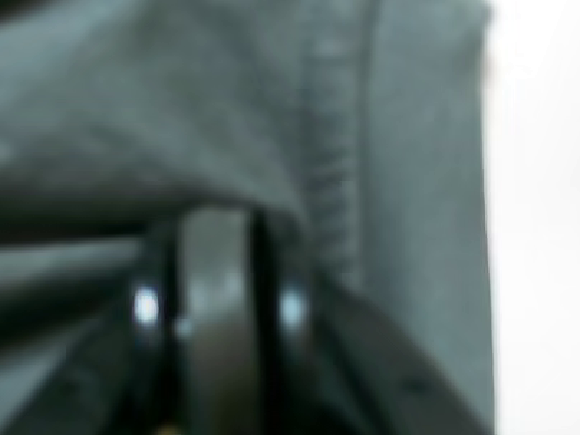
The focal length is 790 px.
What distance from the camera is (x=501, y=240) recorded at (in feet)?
0.38

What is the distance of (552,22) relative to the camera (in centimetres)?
12.0

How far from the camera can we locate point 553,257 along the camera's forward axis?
114 millimetres

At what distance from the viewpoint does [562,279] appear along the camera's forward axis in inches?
4.47

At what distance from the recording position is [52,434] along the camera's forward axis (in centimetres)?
7.3

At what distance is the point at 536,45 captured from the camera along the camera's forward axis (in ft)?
0.39

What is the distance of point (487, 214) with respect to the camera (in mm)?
114
